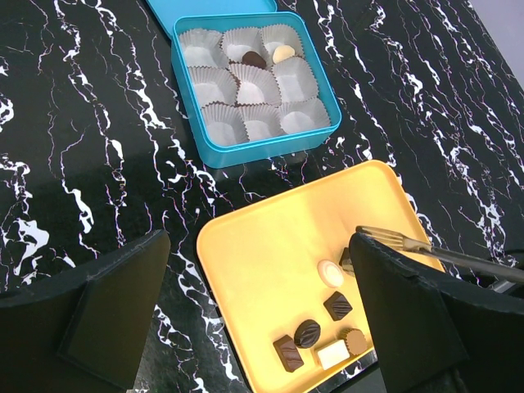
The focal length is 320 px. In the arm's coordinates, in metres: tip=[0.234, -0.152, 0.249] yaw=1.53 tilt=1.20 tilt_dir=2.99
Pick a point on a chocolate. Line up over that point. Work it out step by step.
Chocolate: pixel (291, 360)
Spot straight below the gripper: (204, 277)
Error right in the picture: about 0.101 m
Error up in the picture: about -0.089 m
Picture right, in the arm's axes = (cos(yaw), sin(yaw)) = (cos(1.53), sin(1.53)) = (0.041, 0.999)
Picture up, in the arm's axes = (-sin(yaw), cos(yaw)) = (-0.999, 0.041)
Move = error right * picture right + error up * picture up = 0.101 * (0.041, 0.999) + (-0.089) * (-0.999, 0.041) = (0.093, 0.097) m
New position = tip + move = (0.234, -0.152) + (0.093, 0.097) = (0.327, -0.055) m
Distance to move = sqrt(0.093^2 + 0.097^2) = 0.134 m
Lined up before moving (within 0.02 m)? 0.134 >= 0.02, so no
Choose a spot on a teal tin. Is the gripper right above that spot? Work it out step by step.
Teal tin: pixel (191, 18)
Spot straight below the gripper: (204, 277)
Error right in the picture: about -0.043 m
Error up in the picture: about 0.312 m
Picture right, in the arm's axes = (cos(yaw), sin(yaw)) = (cos(1.53), sin(1.53)) = (0.041, 0.999)
Picture up, in the arm's axes = (-sin(yaw), cos(yaw)) = (-0.999, 0.041)
Move = error right * picture right + error up * picture up = -0.043 * (0.041, 0.999) + 0.312 * (-0.999, 0.041) = (-0.313, -0.030) m
New position = tip + move = (0.234, -0.152) + (-0.313, -0.030) = (-0.079, -0.182) m
Distance to move = sqrt((-0.313)^2 + (-0.030)^2) = 0.314 m
Lined up (within 0.02 m)? 0.314 >= 0.02, so no
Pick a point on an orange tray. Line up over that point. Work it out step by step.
Orange tray: pixel (260, 251)
Spot straight below the gripper: (204, 277)
Error right in the picture: about 0.067 m
Error up in the picture: about 0.033 m
Picture right, in the arm's axes = (cos(yaw), sin(yaw)) = (cos(1.53), sin(1.53)) = (0.041, 0.999)
Picture up, in the arm's axes = (-sin(yaw), cos(yaw)) = (-0.999, 0.041)
Move = error right * picture right + error up * picture up = 0.067 * (0.041, 0.999) + 0.033 * (-0.999, 0.041) = (-0.030, 0.068) m
New position = tip + move = (0.234, -0.152) + (-0.030, 0.068) = (0.204, -0.084) m
Distance to move = sqrt((-0.030)^2 + 0.068^2) = 0.074 m
Lined up before moving (within 0.02 m)? 0.074 >= 0.02, so no
